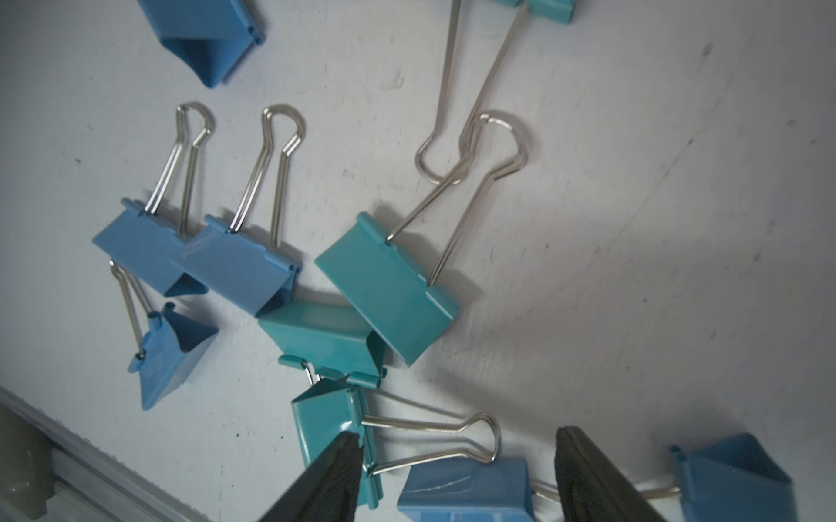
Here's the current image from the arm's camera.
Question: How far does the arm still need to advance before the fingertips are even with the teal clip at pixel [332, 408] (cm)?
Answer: 1.7 cm

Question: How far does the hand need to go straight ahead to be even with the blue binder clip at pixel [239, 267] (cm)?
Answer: 4.7 cm

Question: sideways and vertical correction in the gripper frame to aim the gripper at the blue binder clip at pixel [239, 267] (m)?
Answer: 0.085 m to the left, 0.034 m up

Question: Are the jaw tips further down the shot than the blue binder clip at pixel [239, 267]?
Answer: Yes

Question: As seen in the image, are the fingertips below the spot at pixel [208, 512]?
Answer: No

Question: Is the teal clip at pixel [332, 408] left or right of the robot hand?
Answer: Left

